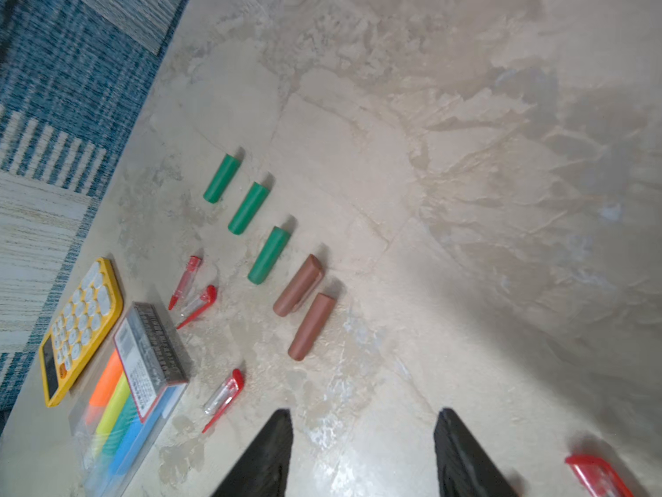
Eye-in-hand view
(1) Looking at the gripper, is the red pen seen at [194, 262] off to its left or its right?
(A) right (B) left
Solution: B
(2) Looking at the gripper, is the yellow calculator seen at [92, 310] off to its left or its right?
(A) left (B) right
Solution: A
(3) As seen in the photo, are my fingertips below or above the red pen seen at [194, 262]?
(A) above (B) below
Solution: B
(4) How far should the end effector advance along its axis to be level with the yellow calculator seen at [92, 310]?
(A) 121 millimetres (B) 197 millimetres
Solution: B
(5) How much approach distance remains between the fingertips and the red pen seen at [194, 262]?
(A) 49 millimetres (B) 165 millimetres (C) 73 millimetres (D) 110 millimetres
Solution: B
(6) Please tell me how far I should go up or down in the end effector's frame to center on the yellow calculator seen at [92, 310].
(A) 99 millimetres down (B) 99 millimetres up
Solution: A
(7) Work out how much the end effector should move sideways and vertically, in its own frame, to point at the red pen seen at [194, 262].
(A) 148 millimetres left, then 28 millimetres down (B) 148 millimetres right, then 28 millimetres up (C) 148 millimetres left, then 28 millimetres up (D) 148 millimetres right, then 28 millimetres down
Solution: A
